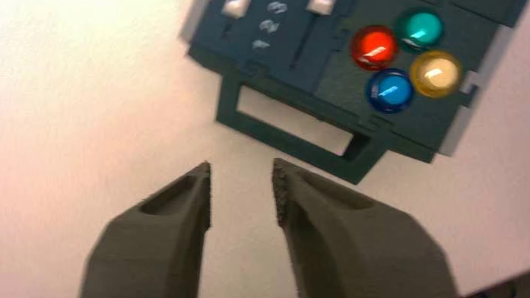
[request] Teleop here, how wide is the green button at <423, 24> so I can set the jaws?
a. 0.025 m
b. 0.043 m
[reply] a. 0.025 m
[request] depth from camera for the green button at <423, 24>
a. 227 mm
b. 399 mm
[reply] a. 227 mm
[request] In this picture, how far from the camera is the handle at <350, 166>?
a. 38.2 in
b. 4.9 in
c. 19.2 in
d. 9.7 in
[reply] d. 9.7 in
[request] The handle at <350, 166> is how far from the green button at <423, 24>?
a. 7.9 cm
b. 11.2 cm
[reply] b. 11.2 cm
